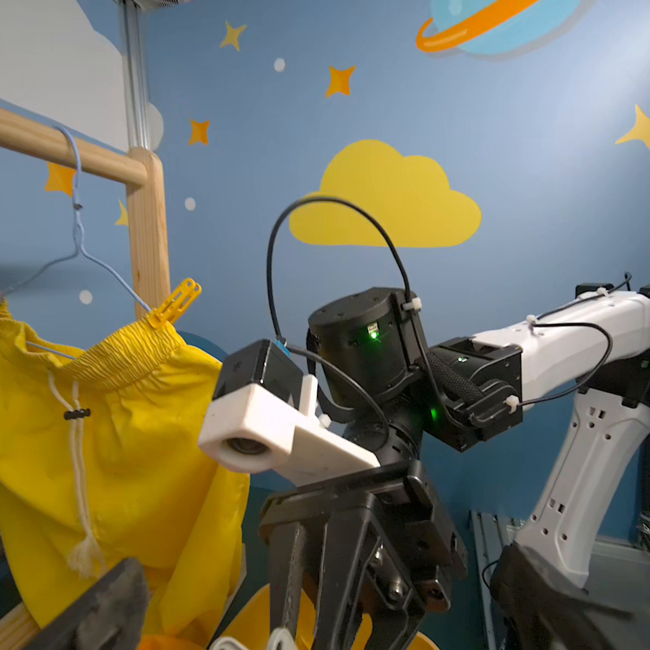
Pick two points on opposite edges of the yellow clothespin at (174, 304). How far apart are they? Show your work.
True size ≈ 5.8 cm
Edge pixels: (152, 326), (198, 283)
Size in the image = √((198 − 152)² + (326 − 283)²) = 63 px
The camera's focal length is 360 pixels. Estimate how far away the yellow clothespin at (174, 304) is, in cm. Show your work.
Distance = focal length × true size ÷ size in the image = 360 × 5.8 ÷ 63 = 33.1 cm
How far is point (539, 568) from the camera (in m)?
0.084
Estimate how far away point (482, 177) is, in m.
0.607
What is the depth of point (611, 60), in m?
0.535
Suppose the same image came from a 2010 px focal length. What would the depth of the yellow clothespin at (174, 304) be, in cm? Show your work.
Distance = focal length × true size ÷ size in the image = 2010 × 5.8 ÷ 63 = 185.0 cm
